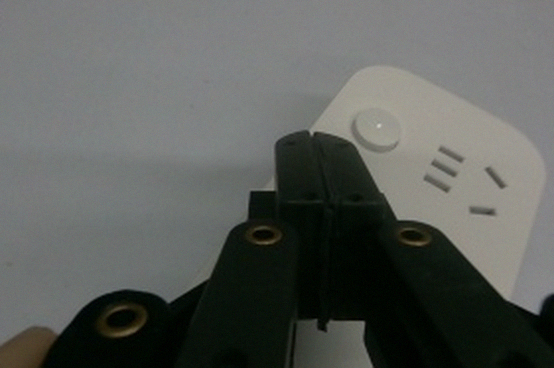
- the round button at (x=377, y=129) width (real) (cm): 1.5
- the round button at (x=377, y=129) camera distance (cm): 13.1
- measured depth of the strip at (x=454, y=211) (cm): 12.2
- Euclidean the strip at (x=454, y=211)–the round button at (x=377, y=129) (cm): 3.3
